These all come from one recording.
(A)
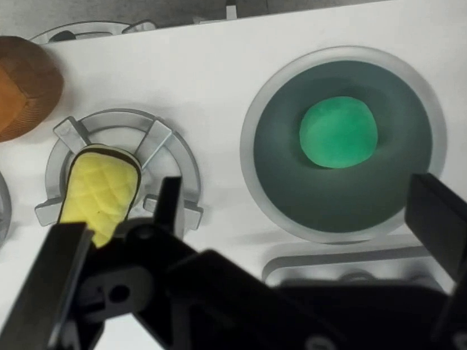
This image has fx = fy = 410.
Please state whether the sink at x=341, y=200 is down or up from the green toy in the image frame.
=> Down
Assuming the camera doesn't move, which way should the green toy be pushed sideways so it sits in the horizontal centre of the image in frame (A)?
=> Left
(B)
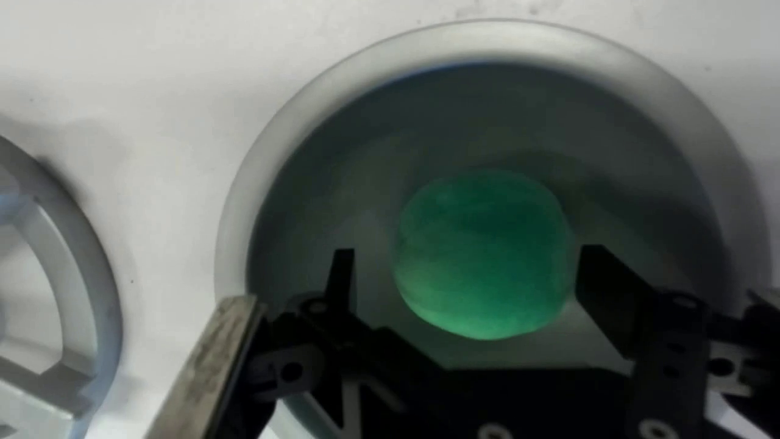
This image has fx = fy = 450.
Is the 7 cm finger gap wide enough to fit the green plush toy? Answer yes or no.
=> Yes
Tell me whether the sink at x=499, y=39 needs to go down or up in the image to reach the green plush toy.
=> Down
